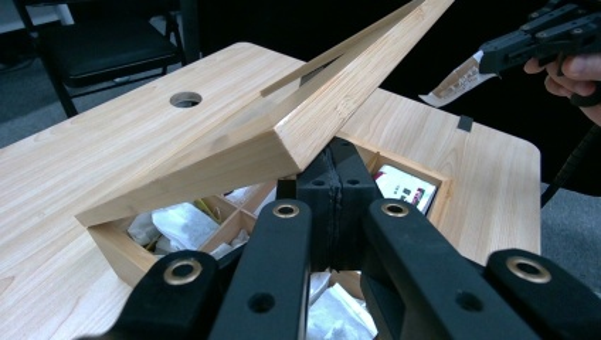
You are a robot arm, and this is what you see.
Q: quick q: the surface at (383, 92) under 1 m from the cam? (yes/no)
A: Yes.
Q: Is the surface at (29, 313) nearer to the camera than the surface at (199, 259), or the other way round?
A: surface at (199, 259)
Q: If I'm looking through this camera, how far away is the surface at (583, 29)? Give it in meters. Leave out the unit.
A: 0.24
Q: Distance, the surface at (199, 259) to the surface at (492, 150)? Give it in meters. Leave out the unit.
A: 0.52
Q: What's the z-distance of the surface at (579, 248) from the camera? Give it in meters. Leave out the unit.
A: 1.20
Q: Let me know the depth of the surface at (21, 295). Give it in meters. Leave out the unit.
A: 0.25
